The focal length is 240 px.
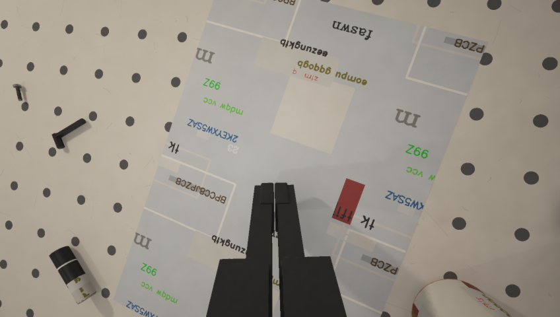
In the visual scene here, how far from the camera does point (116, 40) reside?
0.217 metres

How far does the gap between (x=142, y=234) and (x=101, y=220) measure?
0.142ft

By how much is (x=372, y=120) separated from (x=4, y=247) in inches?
14.32

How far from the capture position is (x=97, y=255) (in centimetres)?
21.8

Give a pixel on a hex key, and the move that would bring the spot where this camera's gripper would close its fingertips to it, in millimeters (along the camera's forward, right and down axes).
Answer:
(66, 131), offset (36, -192, -54)

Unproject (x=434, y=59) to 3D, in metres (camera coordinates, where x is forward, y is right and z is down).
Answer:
(0.173, 0.112, -0.072)

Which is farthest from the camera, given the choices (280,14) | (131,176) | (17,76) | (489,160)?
(17,76)

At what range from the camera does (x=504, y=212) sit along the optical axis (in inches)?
6.49

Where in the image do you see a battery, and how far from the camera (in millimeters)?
[72,274], 208 millimeters

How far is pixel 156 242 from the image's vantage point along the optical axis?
208 mm

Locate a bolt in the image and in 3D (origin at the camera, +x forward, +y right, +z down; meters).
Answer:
(18, 91), at (0.230, -0.252, -0.064)

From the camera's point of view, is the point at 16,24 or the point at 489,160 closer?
the point at 489,160

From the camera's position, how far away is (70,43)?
0.739ft

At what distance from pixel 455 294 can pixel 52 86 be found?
36.8cm

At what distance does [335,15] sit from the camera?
0.607ft

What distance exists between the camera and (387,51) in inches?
7.02

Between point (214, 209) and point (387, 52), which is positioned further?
point (214, 209)

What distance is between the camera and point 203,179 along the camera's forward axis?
20.1cm

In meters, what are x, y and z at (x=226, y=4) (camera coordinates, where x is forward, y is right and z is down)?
(0.200, -0.045, -0.128)

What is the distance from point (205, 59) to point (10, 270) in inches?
11.00
